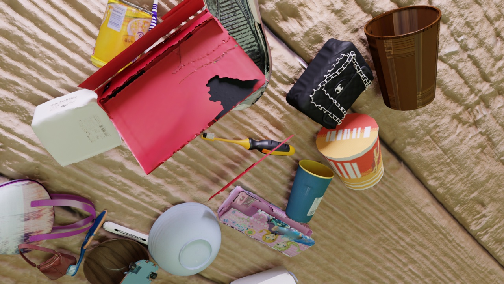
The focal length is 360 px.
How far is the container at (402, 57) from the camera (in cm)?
71.0
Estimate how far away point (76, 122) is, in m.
0.541
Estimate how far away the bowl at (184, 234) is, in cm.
71.2
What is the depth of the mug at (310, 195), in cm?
77.7
